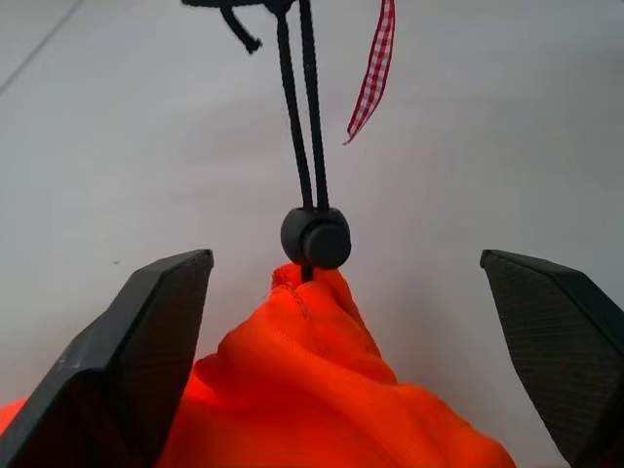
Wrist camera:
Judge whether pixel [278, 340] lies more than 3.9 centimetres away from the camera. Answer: Yes.
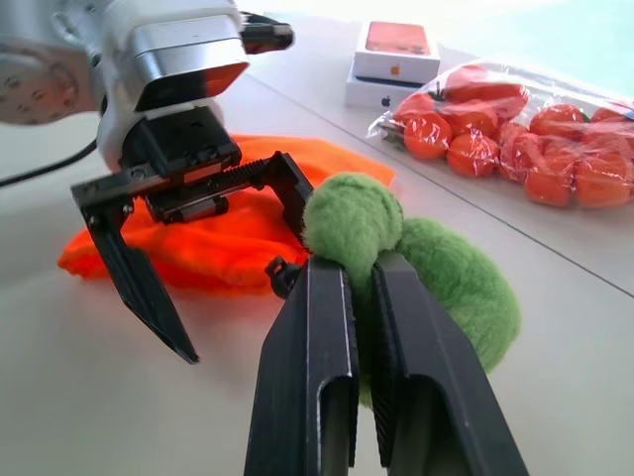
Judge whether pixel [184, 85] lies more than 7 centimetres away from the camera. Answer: Yes.
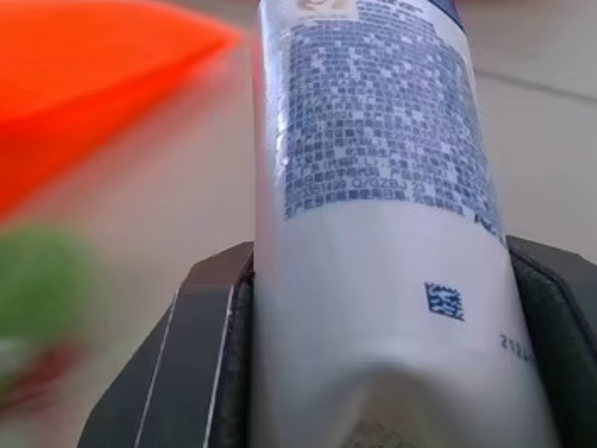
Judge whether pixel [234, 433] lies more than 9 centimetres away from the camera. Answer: No.
